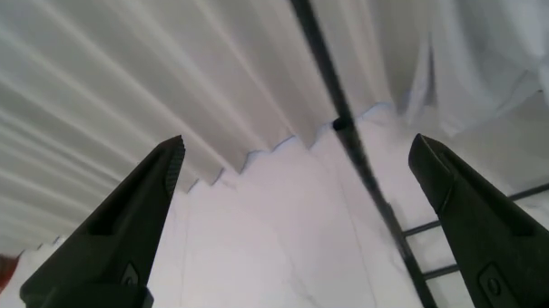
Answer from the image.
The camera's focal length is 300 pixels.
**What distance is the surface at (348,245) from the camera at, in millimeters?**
1082 mm

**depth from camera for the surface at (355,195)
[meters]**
1.177 m

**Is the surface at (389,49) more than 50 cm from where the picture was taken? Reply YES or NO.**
YES

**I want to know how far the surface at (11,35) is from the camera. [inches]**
34.5 in

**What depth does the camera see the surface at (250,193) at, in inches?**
56.3 in

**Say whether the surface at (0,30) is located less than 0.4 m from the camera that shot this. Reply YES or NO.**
NO

